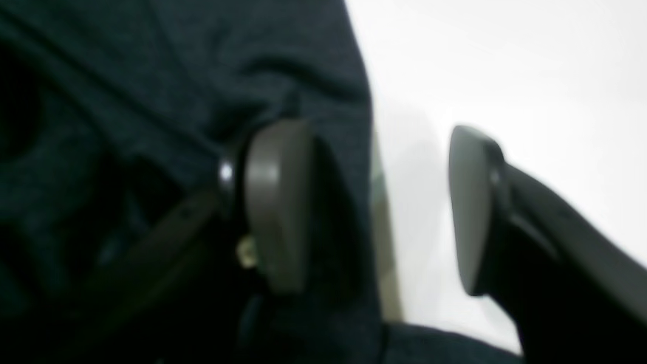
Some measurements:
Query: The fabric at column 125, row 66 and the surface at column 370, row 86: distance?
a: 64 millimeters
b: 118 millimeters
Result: a
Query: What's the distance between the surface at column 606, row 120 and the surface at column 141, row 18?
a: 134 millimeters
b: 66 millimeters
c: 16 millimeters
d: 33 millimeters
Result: a
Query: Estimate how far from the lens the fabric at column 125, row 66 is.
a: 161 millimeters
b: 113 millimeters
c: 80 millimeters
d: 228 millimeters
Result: b
